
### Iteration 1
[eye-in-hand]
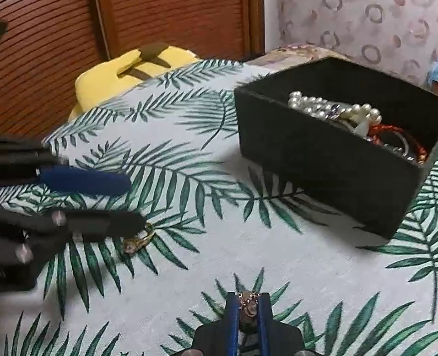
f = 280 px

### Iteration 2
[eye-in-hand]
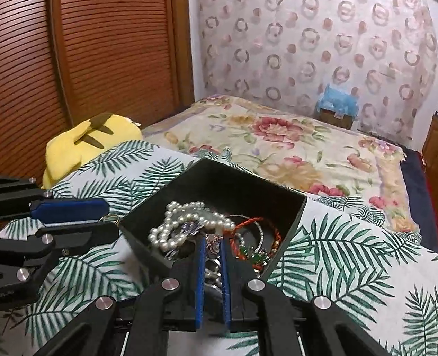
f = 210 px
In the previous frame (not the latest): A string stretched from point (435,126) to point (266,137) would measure 14.5 cm.
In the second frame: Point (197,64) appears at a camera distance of 203.1 cm.
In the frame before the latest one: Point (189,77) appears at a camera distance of 38.2 cm.
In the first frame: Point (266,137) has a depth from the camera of 18.3 cm.
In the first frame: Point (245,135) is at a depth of 20.0 cm.
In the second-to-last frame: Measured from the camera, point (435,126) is 18.0 cm away.
